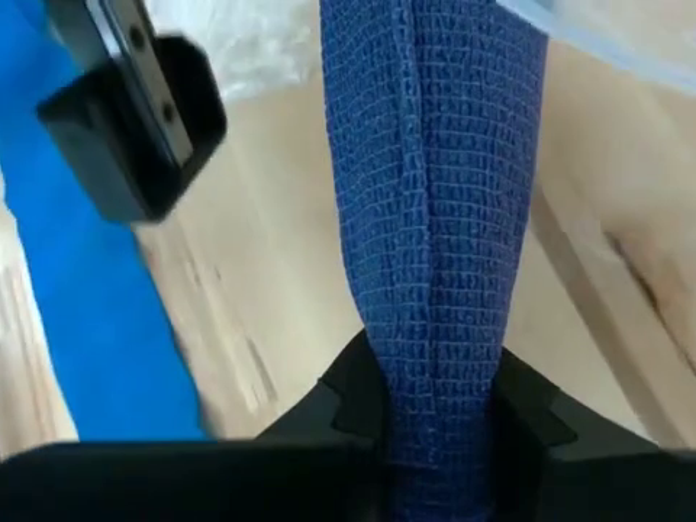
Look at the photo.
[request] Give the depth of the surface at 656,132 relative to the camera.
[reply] Around 0.115 m
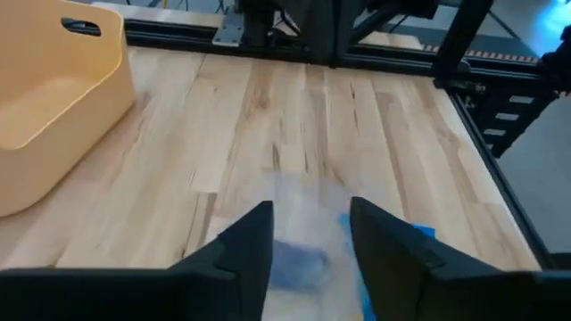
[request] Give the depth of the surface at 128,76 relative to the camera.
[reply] Around 0.395 m
